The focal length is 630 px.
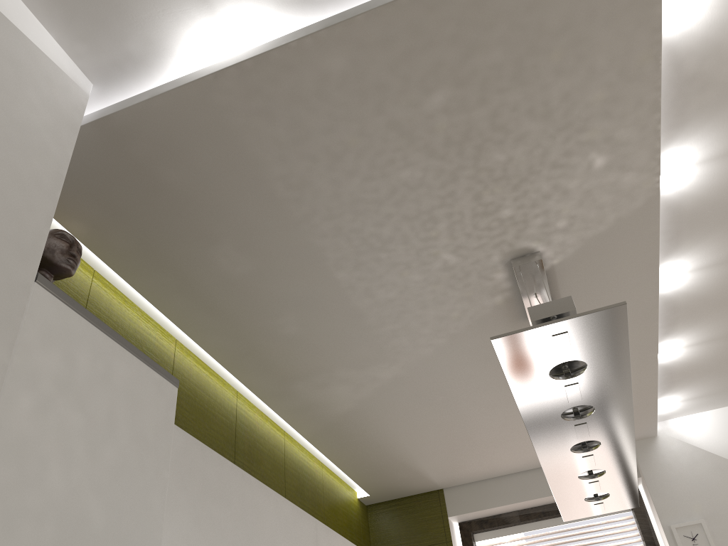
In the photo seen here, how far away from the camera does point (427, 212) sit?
216 centimetres

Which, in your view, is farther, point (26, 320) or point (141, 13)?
point (141, 13)

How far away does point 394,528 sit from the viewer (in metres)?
4.27

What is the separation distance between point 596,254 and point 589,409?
67 cm

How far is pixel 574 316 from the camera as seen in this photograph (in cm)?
150

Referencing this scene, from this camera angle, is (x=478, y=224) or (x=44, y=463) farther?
(x=478, y=224)

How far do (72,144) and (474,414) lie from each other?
2522mm

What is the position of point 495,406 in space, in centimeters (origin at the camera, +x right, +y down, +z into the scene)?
(71, 71, 338)

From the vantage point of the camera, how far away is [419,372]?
9.88ft

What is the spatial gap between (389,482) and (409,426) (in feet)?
2.68

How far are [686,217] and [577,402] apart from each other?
1037mm

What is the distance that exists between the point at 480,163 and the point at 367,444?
212cm

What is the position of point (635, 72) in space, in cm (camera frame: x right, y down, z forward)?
(77, -57, 179)

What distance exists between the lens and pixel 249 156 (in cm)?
190

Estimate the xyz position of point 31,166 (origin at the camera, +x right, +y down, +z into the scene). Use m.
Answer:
(-0.75, -0.24, 1.42)

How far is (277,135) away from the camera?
1.84 meters

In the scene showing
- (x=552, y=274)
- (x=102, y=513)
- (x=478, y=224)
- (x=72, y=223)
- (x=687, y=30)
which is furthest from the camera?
(x=552, y=274)

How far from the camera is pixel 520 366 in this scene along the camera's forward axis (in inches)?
65.2

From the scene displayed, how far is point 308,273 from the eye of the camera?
2354 millimetres

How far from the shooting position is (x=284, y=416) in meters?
3.25

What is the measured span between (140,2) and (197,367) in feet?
5.35

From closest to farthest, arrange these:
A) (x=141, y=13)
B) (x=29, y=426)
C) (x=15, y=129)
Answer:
(x=29, y=426) < (x=15, y=129) < (x=141, y=13)

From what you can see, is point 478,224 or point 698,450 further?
point 698,450
